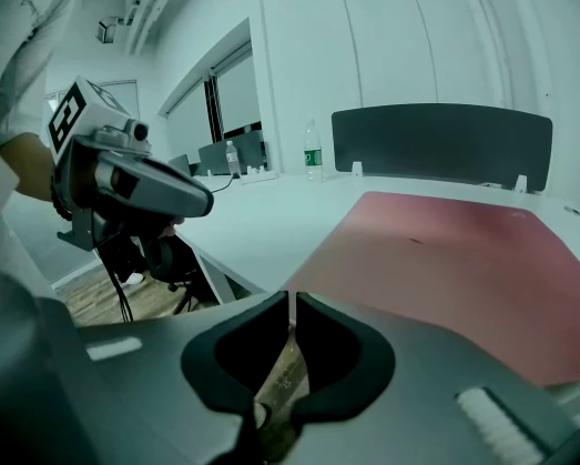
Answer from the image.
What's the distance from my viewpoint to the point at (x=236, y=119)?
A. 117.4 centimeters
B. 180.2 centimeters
A. 117.4 centimeters

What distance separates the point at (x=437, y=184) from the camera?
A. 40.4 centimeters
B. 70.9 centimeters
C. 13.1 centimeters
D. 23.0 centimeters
A. 40.4 centimeters

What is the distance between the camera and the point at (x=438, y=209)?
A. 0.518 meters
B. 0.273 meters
B. 0.273 meters

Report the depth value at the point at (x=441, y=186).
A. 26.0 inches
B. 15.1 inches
B. 15.1 inches

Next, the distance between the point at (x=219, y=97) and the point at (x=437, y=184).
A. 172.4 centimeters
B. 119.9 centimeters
A. 172.4 centimeters

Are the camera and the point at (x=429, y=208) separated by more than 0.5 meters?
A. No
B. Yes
A. No

